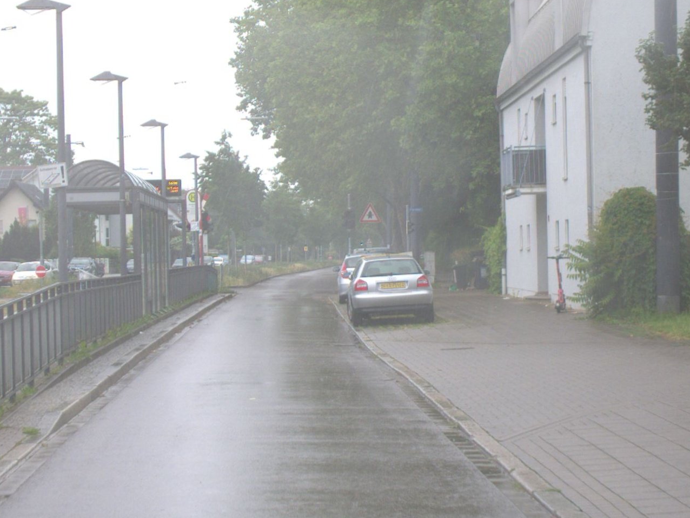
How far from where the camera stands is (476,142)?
200ft

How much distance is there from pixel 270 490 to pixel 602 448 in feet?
10.7

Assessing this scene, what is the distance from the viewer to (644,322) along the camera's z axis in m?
31.9

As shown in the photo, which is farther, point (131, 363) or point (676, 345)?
point (676, 345)

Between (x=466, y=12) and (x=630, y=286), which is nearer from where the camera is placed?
(x=630, y=286)

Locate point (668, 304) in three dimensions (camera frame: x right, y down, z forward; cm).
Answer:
(582, 82, 3364)

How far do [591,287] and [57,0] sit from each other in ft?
65.2

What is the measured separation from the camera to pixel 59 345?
19982 millimetres

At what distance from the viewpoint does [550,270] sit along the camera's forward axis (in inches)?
1907

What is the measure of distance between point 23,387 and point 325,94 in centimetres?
4707

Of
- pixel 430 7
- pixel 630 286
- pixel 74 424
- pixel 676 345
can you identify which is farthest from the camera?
pixel 430 7

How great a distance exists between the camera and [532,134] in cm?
5153

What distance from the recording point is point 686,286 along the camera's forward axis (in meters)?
33.3

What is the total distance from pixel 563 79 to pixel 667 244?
40.0ft

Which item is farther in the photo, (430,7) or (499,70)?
(430,7)

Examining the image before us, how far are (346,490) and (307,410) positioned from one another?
6.06 meters

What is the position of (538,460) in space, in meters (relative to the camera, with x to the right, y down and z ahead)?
(1.43, 1.48, 13.77)

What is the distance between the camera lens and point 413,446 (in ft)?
48.5

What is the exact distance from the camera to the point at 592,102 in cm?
4043

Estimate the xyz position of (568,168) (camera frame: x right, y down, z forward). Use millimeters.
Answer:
(5305, -2131, 44291)

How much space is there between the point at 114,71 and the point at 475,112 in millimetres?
26300

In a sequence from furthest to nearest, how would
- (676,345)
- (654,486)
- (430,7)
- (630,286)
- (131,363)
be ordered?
(430,7) > (630,286) > (676,345) > (131,363) > (654,486)

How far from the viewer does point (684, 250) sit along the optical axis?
33.4 m
